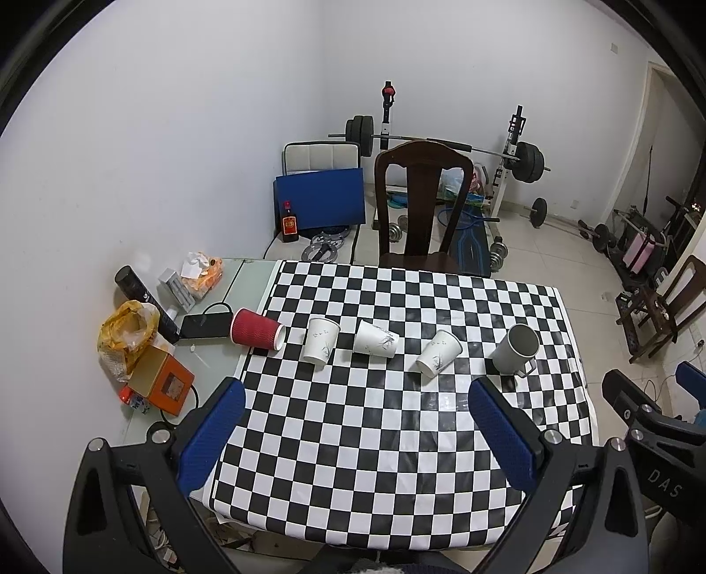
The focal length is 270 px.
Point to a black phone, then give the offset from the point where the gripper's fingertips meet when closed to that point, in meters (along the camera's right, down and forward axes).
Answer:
(204, 325), offset (-0.403, 0.032, 0.506)

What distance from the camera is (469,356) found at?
0.601 meters

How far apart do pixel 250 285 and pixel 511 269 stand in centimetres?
189.5

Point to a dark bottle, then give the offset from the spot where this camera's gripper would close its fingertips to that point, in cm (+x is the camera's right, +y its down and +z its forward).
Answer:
(146,296), offset (-48.6, -4.2, 35.8)

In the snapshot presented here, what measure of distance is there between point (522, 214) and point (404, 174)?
1347 millimetres

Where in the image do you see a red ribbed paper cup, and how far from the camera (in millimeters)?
(257, 330), 576 millimeters

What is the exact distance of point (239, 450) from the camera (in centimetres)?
46.7

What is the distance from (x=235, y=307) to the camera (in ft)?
2.310

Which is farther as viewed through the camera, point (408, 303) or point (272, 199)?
point (272, 199)

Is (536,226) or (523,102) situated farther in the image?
(536,226)

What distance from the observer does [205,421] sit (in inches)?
3.13

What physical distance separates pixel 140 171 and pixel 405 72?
199.8 centimetres

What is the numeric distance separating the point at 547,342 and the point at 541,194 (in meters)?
2.345

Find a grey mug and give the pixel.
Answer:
(515, 349)

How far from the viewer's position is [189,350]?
61.3 cm

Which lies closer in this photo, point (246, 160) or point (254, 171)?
point (246, 160)

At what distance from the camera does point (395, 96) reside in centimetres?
168.6

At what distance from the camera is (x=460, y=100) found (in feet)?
5.309

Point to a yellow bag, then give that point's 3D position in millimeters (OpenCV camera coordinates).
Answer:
(128,336), at (-481, 76, 418)

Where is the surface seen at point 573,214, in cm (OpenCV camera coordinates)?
(239.6, -94.7, 217.7)

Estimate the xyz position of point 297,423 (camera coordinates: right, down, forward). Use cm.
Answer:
(-12.3, 25.5, 51.3)

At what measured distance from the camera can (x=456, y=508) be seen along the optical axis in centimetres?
38.6

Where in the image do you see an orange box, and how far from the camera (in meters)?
(164, 383), 0.459 meters
